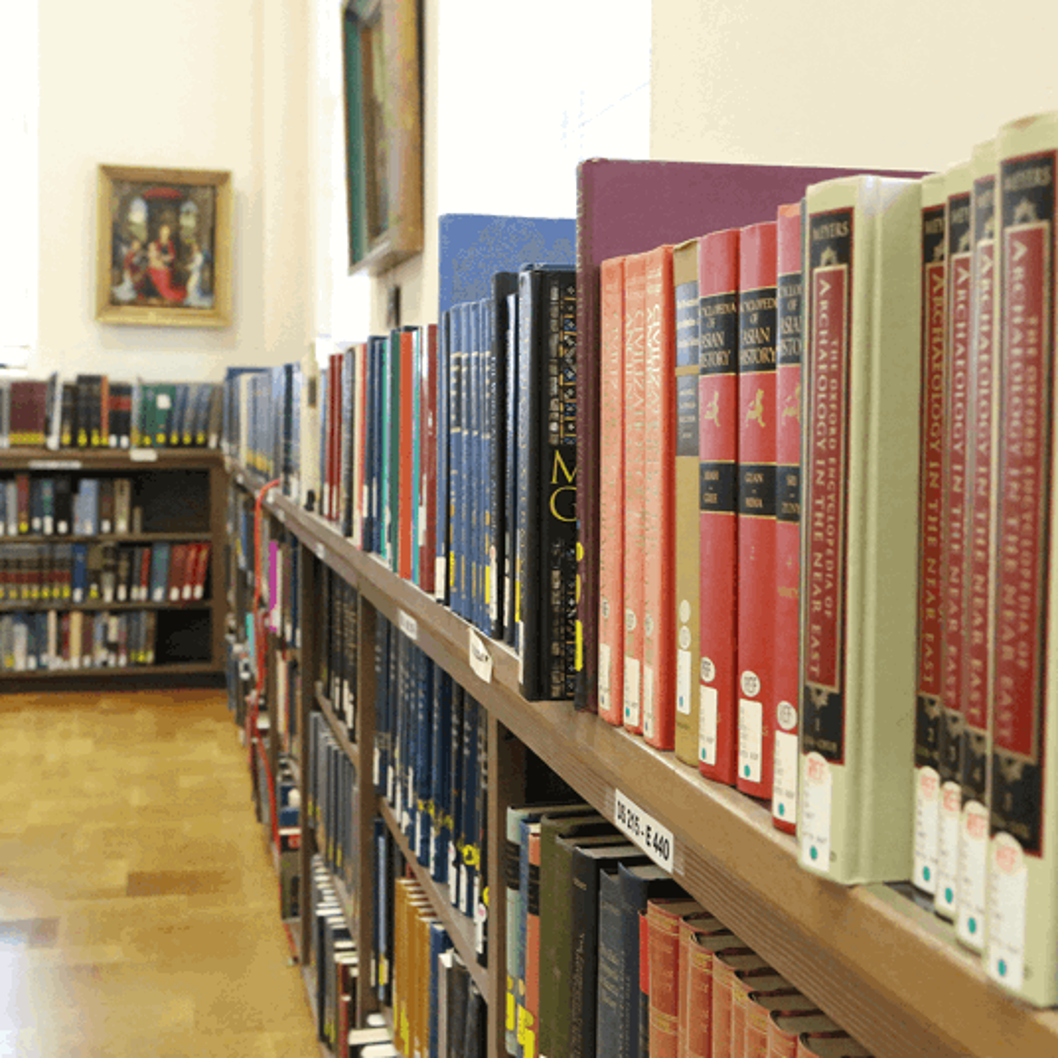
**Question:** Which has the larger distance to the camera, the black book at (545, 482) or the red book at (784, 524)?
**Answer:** black book

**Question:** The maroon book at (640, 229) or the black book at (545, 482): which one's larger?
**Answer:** maroon book

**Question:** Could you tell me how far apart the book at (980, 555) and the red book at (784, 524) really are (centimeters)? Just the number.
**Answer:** 14.0

